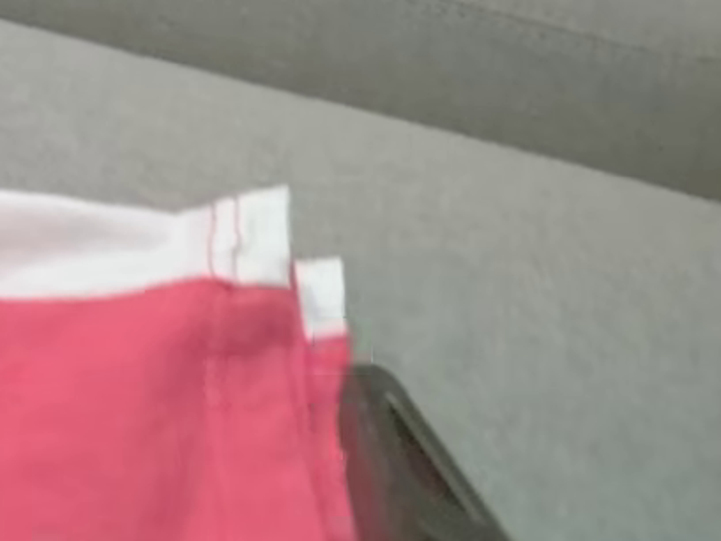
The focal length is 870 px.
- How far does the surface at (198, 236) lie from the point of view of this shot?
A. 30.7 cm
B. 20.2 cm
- B. 20.2 cm
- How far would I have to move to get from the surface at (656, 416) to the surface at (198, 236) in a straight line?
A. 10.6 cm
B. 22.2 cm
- A. 10.6 cm
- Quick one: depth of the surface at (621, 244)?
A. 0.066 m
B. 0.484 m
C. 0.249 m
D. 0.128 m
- C. 0.249 m
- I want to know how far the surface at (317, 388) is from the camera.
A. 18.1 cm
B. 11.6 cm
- A. 18.1 cm
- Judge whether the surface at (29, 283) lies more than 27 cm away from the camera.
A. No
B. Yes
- A. No
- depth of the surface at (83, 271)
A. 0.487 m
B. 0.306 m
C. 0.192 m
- C. 0.192 m
